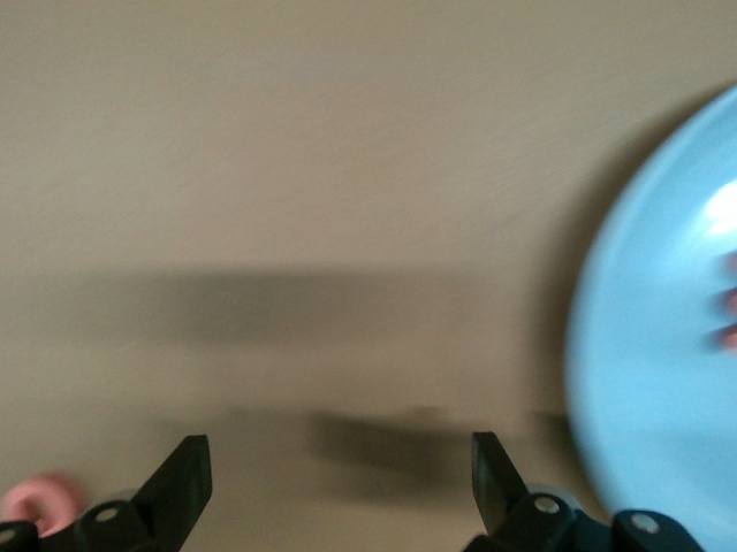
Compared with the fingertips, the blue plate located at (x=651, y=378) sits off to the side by 0.113m right.
